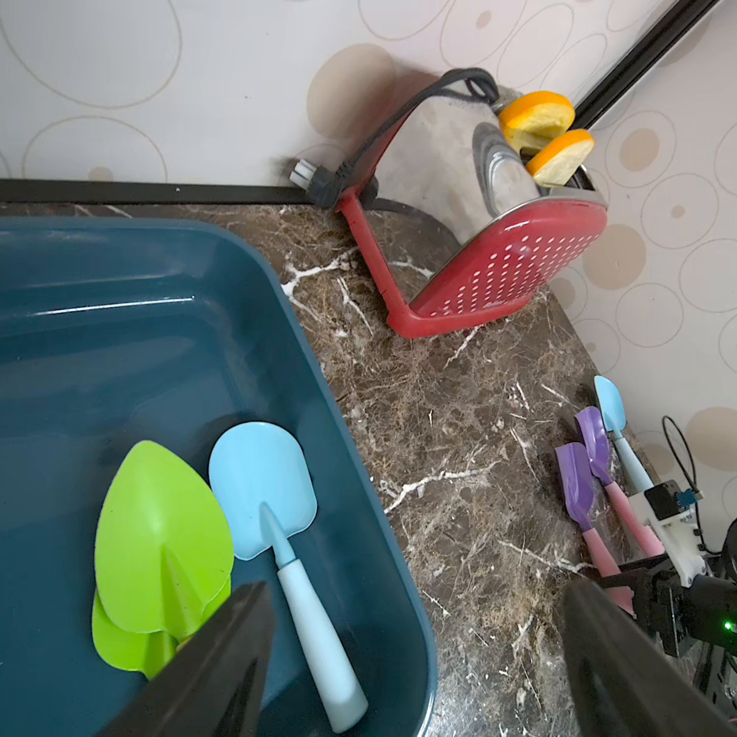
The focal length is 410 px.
quick check: the storage box at (22, 357) left or right of the tool tip
A) left B) right
A)

How far away along the pointing direction is the storage box at (22, 357) from the gripper fingertips?
A) 6.8 inches B) 0.9 inches C) 1.7 inches D) 3.4 inches
A)

